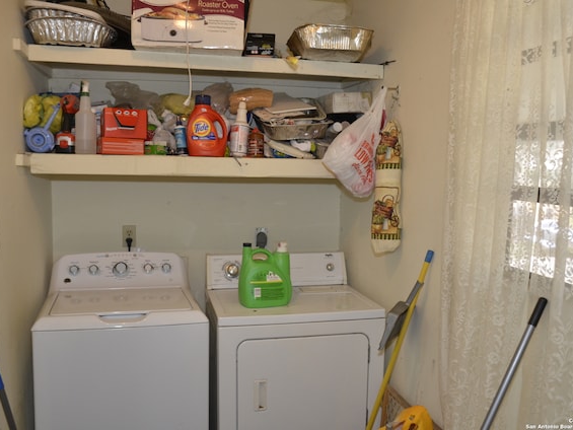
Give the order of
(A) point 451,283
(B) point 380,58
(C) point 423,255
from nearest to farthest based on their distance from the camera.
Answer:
(A) point 451,283, (C) point 423,255, (B) point 380,58

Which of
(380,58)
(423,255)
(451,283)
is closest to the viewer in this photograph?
(451,283)

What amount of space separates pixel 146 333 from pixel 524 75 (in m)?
1.44

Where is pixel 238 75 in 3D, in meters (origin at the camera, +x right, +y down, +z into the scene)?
(-0.22, -0.64, 2.31)

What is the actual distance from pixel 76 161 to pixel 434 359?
1.50 m

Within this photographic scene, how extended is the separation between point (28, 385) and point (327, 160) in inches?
58.1

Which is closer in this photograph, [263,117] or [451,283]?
[451,283]

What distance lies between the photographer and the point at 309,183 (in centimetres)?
262

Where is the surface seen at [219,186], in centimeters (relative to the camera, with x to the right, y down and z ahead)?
(-33, -14, 251)

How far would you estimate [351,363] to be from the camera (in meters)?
1.97

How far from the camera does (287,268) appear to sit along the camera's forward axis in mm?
2084

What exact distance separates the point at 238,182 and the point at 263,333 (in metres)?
0.90

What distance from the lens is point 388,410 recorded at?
6.68ft

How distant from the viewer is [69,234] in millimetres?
2360

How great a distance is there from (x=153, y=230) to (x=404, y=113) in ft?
4.27

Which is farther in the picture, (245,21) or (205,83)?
(205,83)

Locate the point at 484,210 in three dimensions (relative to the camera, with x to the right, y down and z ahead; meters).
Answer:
(0.52, -0.01, 1.31)

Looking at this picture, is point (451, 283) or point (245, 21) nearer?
point (451, 283)

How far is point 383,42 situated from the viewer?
84.7 inches

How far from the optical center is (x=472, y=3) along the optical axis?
1377 mm

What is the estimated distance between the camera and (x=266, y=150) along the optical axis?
214cm

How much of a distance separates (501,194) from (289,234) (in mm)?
1491

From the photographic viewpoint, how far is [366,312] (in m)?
1.98
